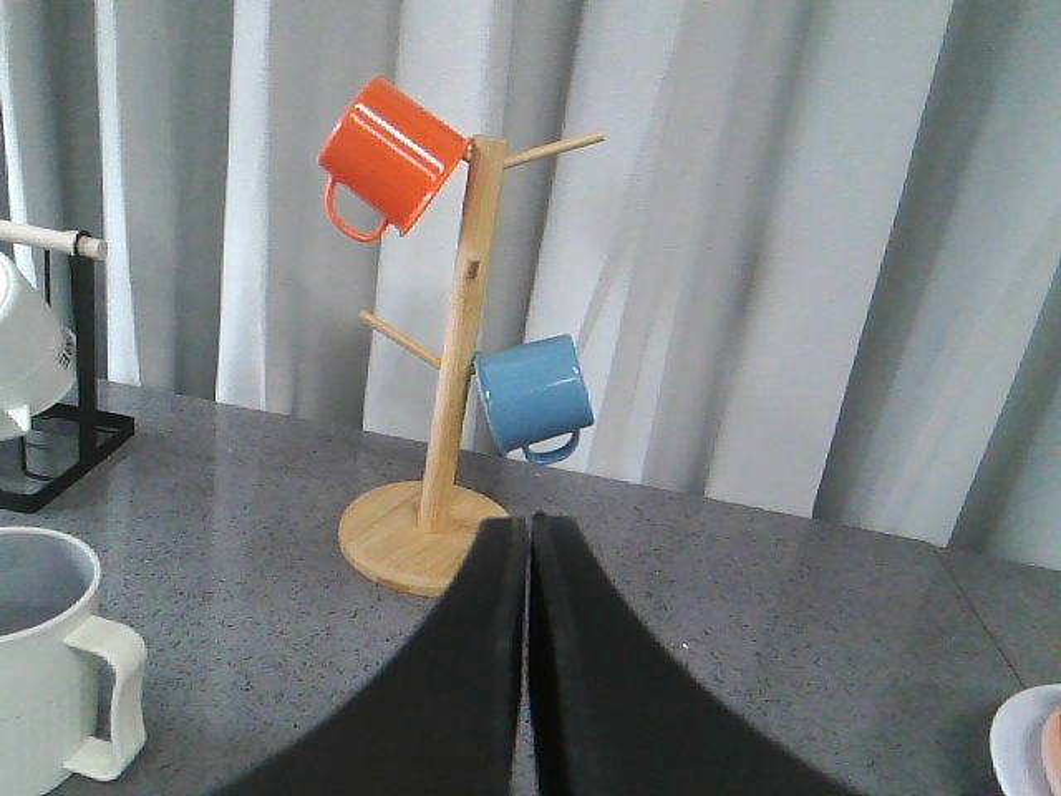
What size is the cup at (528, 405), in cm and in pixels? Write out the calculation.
True span ≈ 6.8 cm
Edges: (486, 416), (586, 391)
Span in the image = sqrt((586 - 486)^2 + (416 - 391)^2) = 103 px
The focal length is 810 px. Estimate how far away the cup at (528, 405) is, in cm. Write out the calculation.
Distance from the camera = focal length * true span / span in the image = 810 * 6.8 / 103 = 53.5 cm
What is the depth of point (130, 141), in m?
0.659
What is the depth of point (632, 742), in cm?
6.1
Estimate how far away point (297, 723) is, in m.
0.429
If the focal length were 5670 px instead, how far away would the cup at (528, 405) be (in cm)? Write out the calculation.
Distance from the camera = focal length * true span / span in the image = 5670 * 6.8 / 103 = 374.3 cm
